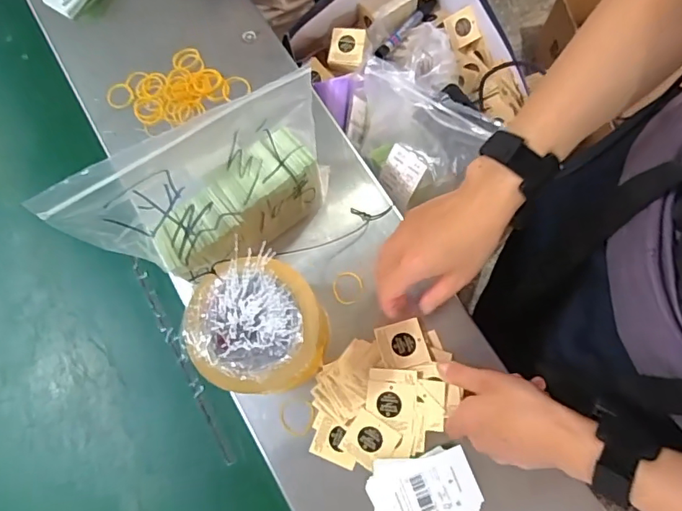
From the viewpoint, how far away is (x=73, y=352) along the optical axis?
0.536 metres

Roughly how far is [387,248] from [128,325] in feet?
1.006

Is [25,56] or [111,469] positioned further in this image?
[25,56]

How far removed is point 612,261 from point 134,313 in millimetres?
470

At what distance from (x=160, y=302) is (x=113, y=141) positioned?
0.201 m

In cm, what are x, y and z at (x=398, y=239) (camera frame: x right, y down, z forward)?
(4.7, -1.3, 40.3)

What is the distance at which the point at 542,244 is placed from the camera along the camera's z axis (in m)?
0.509

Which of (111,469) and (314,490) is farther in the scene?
(111,469)

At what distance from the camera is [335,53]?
26.33 inches

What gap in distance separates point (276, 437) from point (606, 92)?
0.395m

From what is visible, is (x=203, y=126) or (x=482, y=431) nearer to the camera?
(x=203, y=126)

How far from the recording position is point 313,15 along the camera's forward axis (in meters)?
0.641

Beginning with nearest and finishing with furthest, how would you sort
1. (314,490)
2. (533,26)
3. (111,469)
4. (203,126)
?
(203,126) → (314,490) → (111,469) → (533,26)

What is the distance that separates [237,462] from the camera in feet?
1.613

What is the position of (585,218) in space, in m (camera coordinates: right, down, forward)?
(0.215, -0.032, 0.435)

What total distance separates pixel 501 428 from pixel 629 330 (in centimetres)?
12.9

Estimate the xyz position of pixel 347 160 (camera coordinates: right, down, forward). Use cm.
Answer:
(0.7, -10.2, 53.6)

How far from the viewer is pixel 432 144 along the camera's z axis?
55.1 cm

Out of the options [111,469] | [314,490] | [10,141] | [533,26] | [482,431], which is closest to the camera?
[482,431]

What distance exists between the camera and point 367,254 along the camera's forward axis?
52.7 centimetres

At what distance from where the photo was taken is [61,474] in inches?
20.66

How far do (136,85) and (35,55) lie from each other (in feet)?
0.594

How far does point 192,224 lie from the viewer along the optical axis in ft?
1.426
